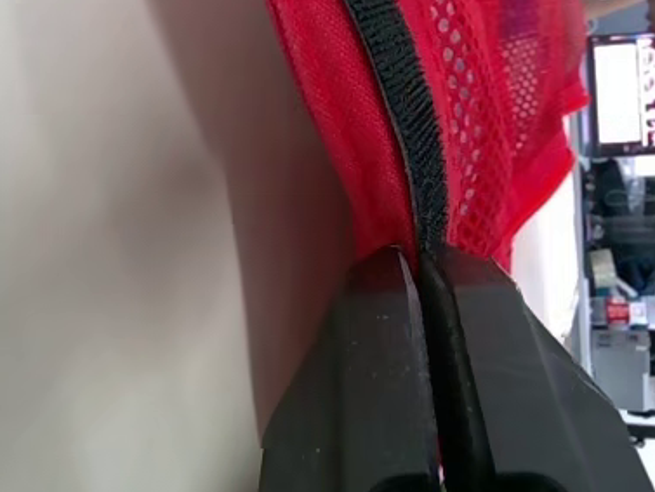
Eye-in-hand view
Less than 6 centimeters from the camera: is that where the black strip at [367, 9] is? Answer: nope
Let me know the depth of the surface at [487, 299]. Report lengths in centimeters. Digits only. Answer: 7.4
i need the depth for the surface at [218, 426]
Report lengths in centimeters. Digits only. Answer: 10.1
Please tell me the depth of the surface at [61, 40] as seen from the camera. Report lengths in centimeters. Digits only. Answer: 8.1
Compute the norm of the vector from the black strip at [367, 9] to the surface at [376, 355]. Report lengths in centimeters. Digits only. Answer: 5.0
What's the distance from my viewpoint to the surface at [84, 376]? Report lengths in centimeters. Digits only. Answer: 8.2
